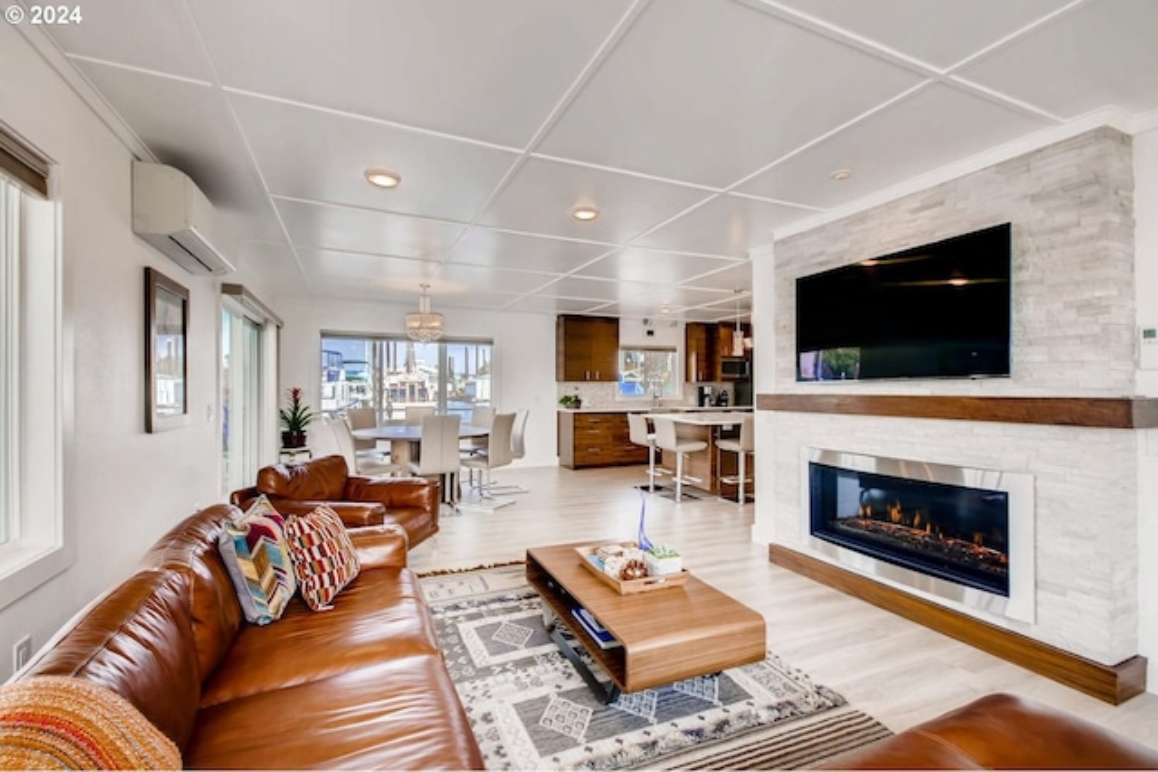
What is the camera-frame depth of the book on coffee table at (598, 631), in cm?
218.8
